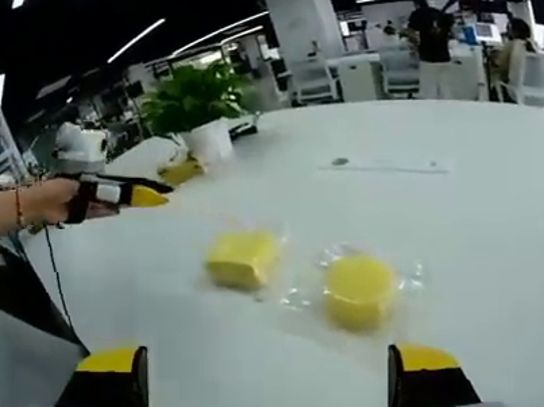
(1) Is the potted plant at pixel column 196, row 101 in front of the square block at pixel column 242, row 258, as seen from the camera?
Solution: no
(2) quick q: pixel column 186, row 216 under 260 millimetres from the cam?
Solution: no
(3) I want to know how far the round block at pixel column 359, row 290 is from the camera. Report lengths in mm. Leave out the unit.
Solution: 275
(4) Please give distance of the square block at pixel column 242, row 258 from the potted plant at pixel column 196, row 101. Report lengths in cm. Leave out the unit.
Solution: 57.5
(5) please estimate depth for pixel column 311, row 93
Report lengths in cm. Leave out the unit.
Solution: 334.0
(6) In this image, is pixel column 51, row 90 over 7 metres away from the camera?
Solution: no
